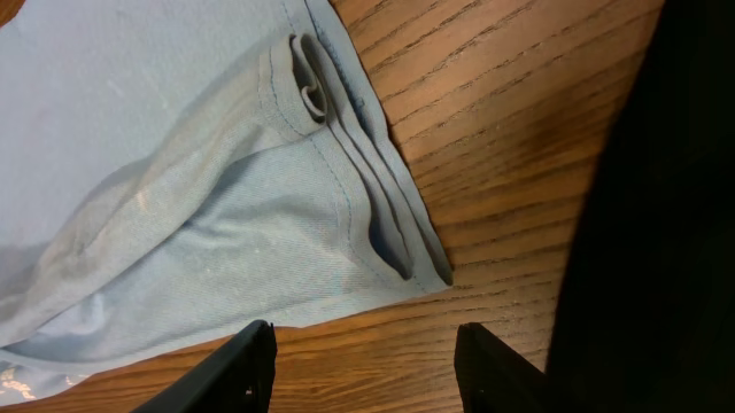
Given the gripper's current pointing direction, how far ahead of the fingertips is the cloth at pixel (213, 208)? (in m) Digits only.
0.084

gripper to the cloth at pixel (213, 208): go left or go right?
left

